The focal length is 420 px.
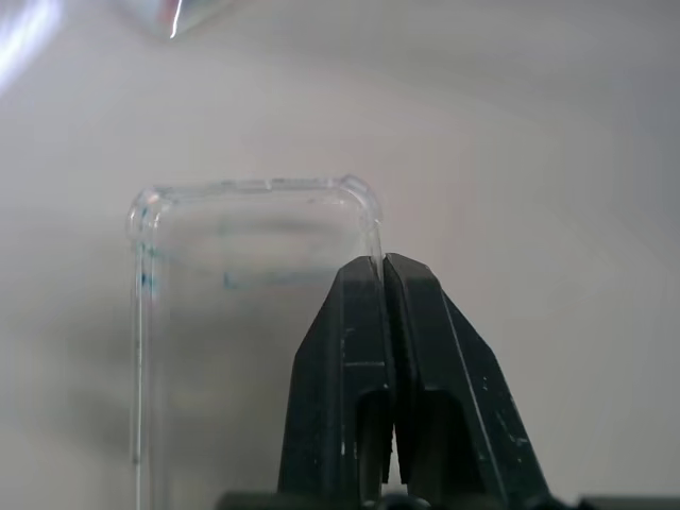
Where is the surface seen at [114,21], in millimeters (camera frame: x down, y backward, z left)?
(-111, -195, 107)

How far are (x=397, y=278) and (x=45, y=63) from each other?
0.663ft

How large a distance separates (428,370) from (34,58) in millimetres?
224

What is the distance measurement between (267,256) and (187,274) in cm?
2.4

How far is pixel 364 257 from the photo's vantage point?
88 mm

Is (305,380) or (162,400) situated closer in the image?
(305,380)

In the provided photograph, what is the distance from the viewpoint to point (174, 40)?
18.8 centimetres

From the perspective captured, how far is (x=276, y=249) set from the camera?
12.2cm

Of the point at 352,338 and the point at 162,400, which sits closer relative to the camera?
the point at 352,338

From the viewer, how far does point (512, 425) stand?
0.06 metres

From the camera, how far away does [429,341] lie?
0.212 feet

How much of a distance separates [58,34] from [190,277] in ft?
0.52

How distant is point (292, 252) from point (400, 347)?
61 millimetres

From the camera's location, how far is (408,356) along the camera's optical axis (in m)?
0.06

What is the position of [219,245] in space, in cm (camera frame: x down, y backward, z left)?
(-0.3, -12.4, 3.6)

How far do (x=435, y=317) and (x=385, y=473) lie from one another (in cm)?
2.6

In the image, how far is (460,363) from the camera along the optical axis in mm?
63

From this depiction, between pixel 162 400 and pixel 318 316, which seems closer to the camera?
pixel 318 316

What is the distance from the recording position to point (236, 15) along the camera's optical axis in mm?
194

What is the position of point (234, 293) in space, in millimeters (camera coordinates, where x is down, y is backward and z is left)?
(10, -114, 29)

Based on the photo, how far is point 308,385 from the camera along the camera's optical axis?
0.06m
